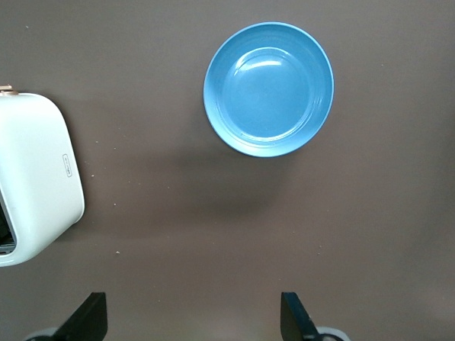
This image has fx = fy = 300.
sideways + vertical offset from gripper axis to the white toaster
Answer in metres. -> left 0.233 metres, up 0.028 metres
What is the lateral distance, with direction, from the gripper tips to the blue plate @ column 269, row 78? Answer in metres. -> right 0.097 metres
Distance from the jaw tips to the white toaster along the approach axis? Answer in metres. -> 0.217 metres
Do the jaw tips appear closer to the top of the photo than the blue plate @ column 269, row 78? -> no
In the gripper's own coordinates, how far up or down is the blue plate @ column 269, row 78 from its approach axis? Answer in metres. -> up 0.205 metres
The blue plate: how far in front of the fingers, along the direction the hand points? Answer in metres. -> 0.318 metres
